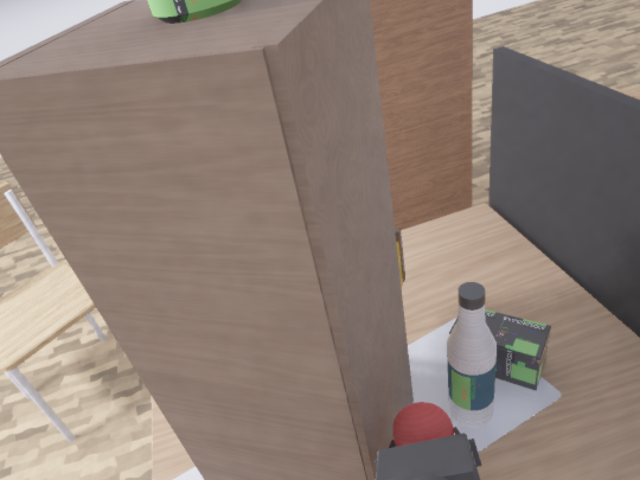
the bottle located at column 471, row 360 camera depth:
615 mm
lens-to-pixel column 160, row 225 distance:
360 mm
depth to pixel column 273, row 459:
541 mm
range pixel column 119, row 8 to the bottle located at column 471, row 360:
535 mm
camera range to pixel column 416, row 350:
820 mm
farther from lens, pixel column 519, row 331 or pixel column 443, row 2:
pixel column 443, row 2
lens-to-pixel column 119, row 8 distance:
457 mm
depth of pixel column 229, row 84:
274 mm
